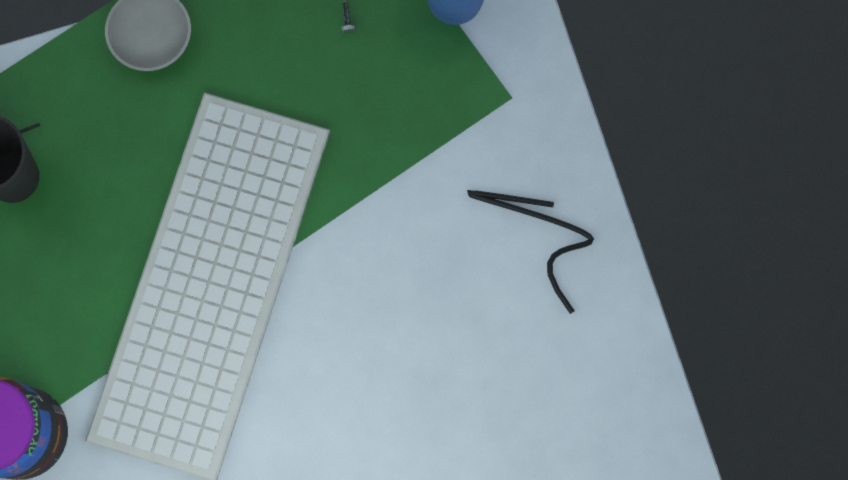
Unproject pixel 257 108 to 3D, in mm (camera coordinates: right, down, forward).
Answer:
(-164, -130, 1499)

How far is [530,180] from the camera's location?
1503 millimetres

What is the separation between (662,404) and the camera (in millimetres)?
1463

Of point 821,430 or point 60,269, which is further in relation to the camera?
point 821,430

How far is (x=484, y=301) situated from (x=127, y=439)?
0.365 metres

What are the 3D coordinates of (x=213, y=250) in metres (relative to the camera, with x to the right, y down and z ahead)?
(-0.203, 0.010, 1.468)

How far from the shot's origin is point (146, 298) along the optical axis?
1459 millimetres

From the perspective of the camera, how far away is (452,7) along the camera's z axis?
4.771 ft

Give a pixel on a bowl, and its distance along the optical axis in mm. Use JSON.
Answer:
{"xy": [147, 32], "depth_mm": 1521}

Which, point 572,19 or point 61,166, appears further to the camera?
point 572,19

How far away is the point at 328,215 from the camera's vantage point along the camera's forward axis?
1492 millimetres

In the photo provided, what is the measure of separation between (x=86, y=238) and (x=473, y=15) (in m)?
0.440

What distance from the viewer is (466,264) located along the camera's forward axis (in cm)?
148.7

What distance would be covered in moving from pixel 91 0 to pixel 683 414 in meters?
1.355

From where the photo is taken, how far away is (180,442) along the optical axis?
1437 millimetres

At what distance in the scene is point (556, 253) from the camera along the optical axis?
4.867ft

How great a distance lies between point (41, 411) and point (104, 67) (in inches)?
14.38
